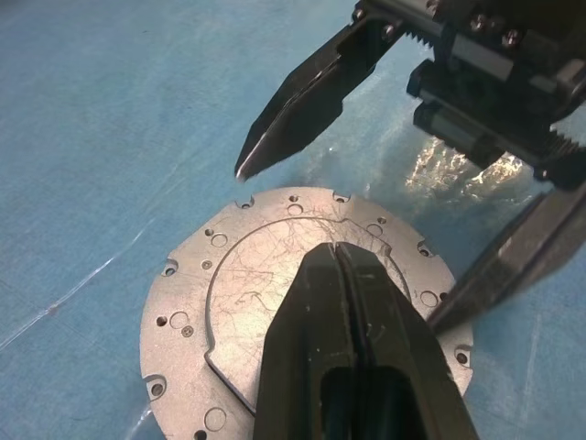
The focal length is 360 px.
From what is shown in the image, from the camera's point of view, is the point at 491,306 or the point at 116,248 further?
the point at 116,248

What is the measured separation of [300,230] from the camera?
12.1cm

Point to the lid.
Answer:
(276, 302)

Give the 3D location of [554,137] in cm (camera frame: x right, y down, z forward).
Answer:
(7.6, -2.5, 10.6)

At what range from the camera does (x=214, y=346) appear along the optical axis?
0.097 meters

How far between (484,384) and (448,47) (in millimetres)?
117

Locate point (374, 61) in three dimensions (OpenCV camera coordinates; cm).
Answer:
(3.0, -6.2, 13.8)

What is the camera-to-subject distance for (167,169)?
188 mm

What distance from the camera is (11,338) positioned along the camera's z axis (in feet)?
0.450

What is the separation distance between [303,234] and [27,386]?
11.3 centimetres

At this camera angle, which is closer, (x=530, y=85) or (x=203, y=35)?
(x=530, y=85)

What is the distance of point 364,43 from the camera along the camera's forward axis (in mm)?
130

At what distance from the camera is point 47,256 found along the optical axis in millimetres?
158

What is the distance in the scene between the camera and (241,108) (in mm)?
215

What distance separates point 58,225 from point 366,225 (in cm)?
14.3

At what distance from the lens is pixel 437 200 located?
17.6 centimetres
